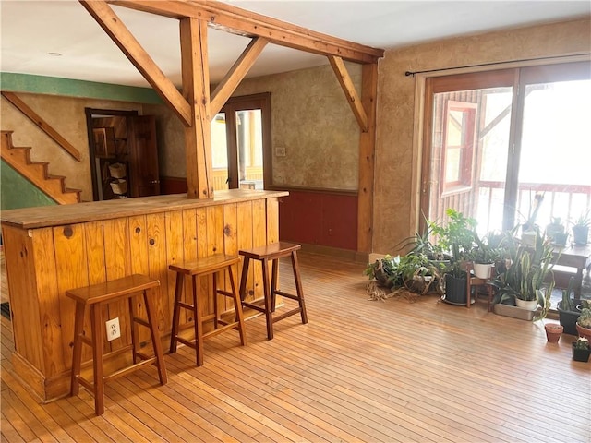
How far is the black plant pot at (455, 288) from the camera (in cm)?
374.8
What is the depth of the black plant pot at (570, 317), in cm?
311.7
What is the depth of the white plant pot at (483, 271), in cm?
367.6
